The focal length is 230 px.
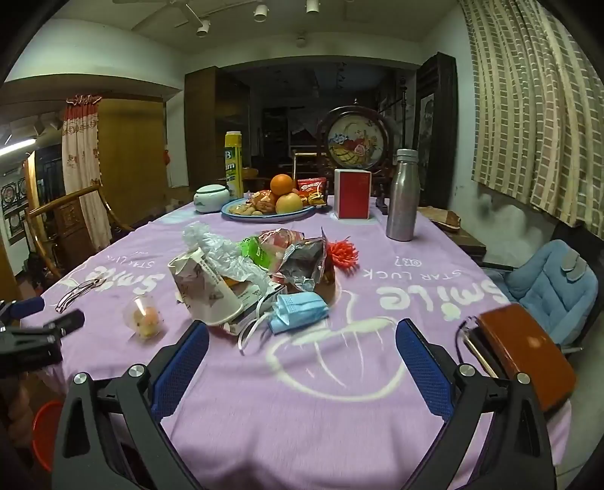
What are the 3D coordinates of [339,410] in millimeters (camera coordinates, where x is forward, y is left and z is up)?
(172, -31, -136)

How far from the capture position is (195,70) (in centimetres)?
181.6

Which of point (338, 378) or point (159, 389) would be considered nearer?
point (159, 389)

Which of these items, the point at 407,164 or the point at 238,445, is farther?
the point at 407,164

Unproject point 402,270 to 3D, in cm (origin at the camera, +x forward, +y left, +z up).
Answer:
(40.1, -18.2, -2.5)

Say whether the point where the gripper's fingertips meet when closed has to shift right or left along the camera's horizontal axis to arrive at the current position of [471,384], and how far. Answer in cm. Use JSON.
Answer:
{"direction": "right", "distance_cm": 5.6}

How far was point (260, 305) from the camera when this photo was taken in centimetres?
26.5

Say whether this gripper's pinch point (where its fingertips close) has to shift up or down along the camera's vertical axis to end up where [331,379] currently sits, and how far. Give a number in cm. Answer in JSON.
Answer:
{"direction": "down", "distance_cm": 8.5}

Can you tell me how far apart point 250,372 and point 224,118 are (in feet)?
9.478

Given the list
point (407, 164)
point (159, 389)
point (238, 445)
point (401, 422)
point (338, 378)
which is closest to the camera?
point (159, 389)

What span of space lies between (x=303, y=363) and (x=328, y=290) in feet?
0.394

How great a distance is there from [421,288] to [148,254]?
22.42 inches

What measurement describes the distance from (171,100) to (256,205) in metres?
2.585

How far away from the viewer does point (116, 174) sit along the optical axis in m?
1.569

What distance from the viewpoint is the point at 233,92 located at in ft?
7.707

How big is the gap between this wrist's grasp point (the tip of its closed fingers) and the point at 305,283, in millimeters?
172

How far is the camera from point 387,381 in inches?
7.92

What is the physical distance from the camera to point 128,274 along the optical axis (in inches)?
14.27

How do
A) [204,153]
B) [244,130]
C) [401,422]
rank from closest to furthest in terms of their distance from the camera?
[401,422], [204,153], [244,130]

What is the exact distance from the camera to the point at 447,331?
0.838ft

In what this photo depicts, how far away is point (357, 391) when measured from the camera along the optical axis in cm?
19.2

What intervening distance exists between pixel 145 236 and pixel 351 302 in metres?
0.593

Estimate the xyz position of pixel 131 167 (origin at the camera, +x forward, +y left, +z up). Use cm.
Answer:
(176.8, 175.6, 91.2)

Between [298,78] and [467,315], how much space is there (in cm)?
368.7

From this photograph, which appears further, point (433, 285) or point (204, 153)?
point (204, 153)

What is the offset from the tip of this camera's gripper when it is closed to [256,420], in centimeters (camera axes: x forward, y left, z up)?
(2.6, 4.0, -9.9)

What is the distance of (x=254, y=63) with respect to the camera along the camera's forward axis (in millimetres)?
1921
